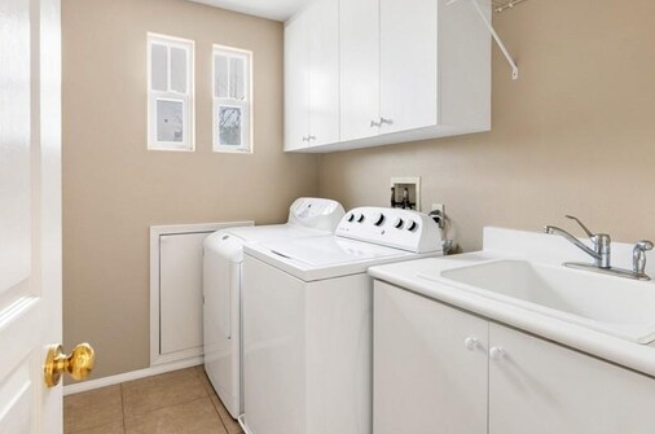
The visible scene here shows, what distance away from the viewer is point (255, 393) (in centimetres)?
189

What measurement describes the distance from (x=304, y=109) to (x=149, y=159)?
1085 millimetres

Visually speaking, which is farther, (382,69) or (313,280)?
(382,69)

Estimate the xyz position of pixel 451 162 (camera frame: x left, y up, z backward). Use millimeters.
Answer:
(-641, 283, -1951)

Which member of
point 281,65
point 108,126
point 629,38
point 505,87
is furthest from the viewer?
point 281,65

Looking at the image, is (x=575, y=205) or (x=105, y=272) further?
(x=105, y=272)

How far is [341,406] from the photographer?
1.53 m

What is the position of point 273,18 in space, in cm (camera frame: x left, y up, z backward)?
(40, 151, -290)

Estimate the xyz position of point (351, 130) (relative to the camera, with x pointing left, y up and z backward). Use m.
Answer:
(-0.14, 0.48, -2.11)

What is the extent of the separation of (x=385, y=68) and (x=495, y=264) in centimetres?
104

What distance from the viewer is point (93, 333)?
2539 millimetres

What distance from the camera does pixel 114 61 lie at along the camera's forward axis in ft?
8.14

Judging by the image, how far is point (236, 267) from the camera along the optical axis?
2073 millimetres

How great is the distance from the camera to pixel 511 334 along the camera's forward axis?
3.16 feet

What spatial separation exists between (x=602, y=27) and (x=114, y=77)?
263 cm

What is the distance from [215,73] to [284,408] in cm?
228

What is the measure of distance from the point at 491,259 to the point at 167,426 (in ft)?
6.19

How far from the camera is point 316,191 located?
10.6 feet

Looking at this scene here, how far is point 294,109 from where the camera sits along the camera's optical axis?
2.79 m

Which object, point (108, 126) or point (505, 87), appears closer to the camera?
point (505, 87)

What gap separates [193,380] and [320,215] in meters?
1.36

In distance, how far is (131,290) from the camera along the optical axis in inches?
104

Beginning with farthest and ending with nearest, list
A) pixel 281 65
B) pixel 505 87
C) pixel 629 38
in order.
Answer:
pixel 281 65 → pixel 505 87 → pixel 629 38
